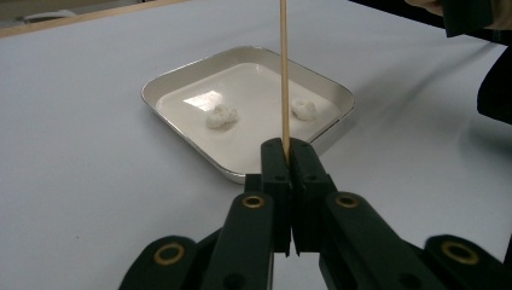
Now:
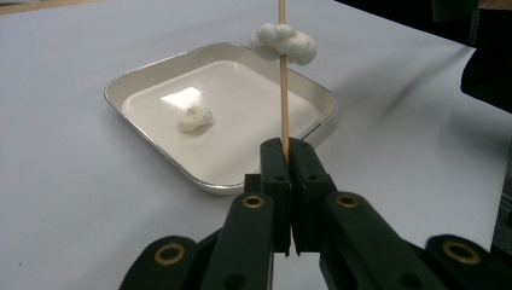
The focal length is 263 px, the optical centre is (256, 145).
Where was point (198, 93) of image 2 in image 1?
[223, 93]
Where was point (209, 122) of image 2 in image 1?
[234, 119]
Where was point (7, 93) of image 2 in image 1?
[59, 95]
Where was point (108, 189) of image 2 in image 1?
[147, 177]
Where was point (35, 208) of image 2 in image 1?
[88, 192]
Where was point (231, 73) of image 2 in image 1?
[253, 74]
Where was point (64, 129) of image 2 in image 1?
[107, 126]
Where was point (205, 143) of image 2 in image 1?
[231, 138]
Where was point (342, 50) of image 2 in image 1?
[360, 50]
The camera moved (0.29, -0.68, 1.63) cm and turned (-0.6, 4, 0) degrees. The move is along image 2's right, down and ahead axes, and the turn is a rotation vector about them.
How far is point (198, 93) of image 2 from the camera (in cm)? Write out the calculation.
Match in image 1: (223, 93)
Lens distortion: small
Without the rotation = (223, 93) rotated by (0.6, -4, 0) degrees = (204, 90)
Disparity in x = 204 - 198 = 6 px, too small to triangulate
Depth by eye ≈ 24.0 cm
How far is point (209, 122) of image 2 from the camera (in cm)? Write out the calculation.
Match in image 1: (234, 119)
Lens distortion: small
Without the rotation = (234, 119) rotated by (0.6, -4, 0) degrees = (215, 116)
Disparity in x = 215 - 209 = 6 px, too small to triangulate
Depth by eye ≈ 21.3 cm
